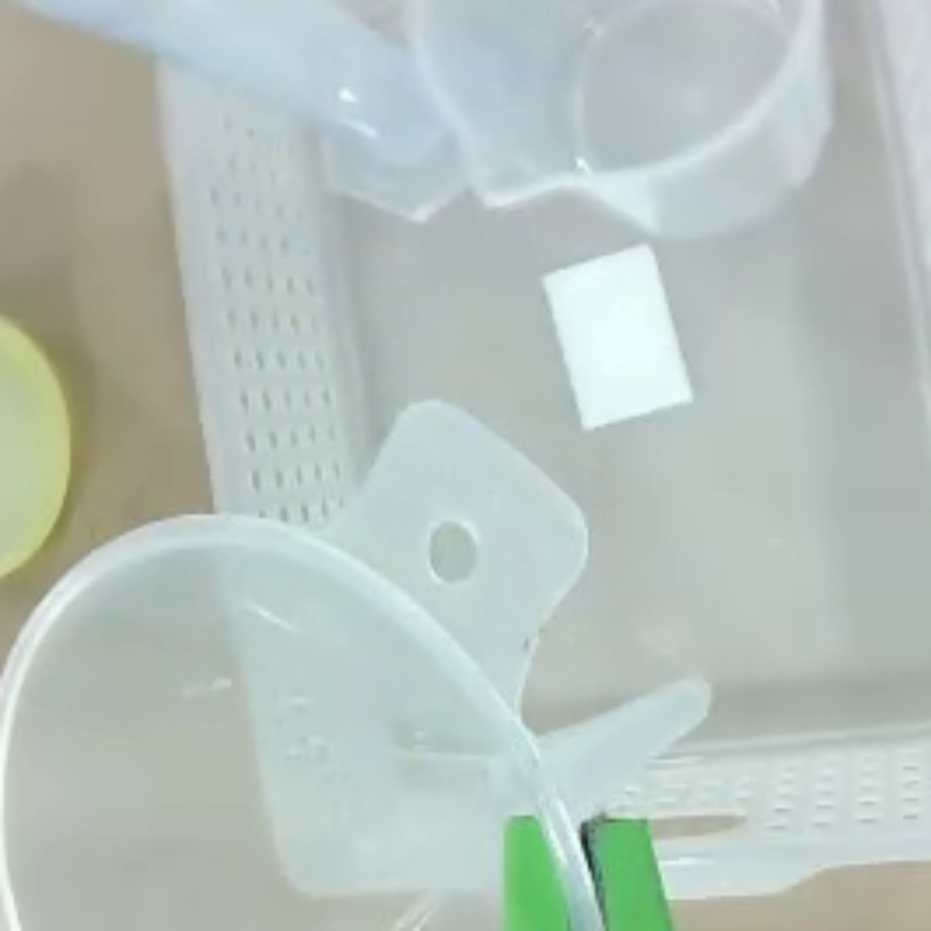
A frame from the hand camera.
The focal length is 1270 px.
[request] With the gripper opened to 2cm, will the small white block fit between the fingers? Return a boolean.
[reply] False
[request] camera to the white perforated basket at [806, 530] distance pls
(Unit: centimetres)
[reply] About 38cm from the camera.
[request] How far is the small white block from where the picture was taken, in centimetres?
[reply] I'd say 39cm.
